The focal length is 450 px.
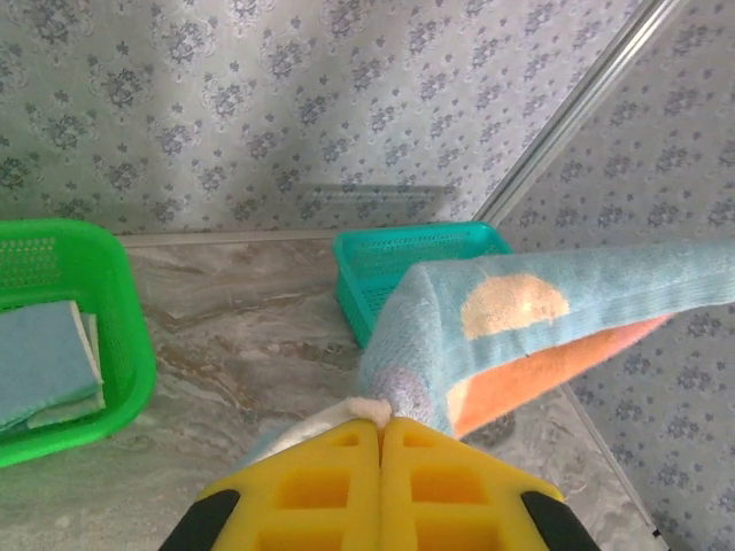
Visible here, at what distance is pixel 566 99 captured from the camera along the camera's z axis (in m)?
0.81

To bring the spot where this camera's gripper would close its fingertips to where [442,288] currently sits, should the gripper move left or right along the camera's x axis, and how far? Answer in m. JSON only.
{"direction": "right", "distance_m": 0.023}

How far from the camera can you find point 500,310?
0.537ft

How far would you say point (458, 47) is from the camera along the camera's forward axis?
62.9 cm

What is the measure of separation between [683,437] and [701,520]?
12.9 cm

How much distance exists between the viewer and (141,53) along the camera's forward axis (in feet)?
1.56

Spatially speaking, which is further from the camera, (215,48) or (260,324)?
(260,324)

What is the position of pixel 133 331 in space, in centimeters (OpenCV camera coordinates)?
(-25.1, 5.8, 47.0)

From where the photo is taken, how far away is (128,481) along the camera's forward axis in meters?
0.47

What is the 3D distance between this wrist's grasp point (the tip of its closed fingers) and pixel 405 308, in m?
0.06

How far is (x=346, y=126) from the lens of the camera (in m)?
0.67

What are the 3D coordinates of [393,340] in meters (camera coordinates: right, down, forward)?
(0.006, 0.018, 0.125)

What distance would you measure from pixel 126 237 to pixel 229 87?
0.28m

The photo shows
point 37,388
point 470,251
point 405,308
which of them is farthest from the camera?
point 470,251

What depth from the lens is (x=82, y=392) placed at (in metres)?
0.45

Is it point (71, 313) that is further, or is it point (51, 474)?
point (71, 313)

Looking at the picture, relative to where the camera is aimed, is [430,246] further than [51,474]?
Yes

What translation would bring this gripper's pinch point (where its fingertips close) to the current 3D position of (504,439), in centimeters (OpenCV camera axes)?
(20.2, 21.6, 59.9)

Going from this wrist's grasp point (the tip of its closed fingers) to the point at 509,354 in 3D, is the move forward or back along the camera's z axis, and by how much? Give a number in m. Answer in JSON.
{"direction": "forward", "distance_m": 0.074}

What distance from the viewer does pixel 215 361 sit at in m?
0.59

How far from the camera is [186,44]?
0.48m

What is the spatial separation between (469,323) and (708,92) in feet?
2.41

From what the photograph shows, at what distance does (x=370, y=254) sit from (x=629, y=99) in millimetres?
509

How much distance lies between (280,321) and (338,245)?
141mm

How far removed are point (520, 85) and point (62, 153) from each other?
2.191ft

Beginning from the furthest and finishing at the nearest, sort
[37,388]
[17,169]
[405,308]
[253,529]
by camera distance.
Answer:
[17,169], [37,388], [405,308], [253,529]

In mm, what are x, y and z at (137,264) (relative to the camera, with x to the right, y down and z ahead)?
(-330, -16, 627)
